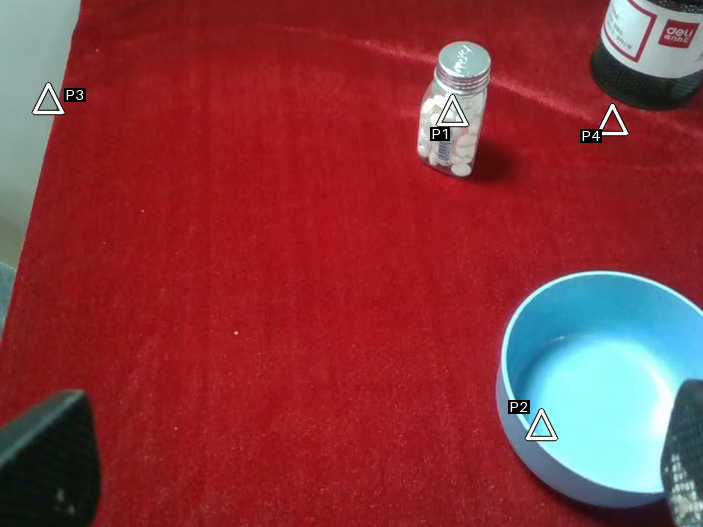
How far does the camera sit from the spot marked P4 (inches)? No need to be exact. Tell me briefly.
17 inches.

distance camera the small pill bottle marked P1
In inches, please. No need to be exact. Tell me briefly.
15 inches or so.

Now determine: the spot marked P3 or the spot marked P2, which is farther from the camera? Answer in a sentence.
The spot marked P3 is the more distant one.

